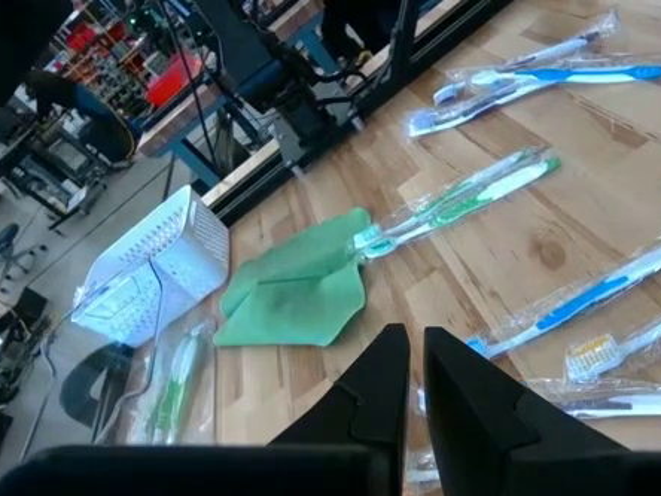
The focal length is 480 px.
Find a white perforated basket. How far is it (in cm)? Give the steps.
Pixel: (180, 236)
Edges: (89, 328), (219, 221)
Apparent size = √((219 − 89)² + (328 − 221)²) = 168 px
True size ≈ 20.6 cm
Distance from the camera = focal length × true size / apparent size = 480 × 20.6 / 168 = 58.9 cm
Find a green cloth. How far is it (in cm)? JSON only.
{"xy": [292, 298], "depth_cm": 46.1}
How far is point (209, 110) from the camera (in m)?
1.59
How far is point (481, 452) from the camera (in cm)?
6.7
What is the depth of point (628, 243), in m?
0.31
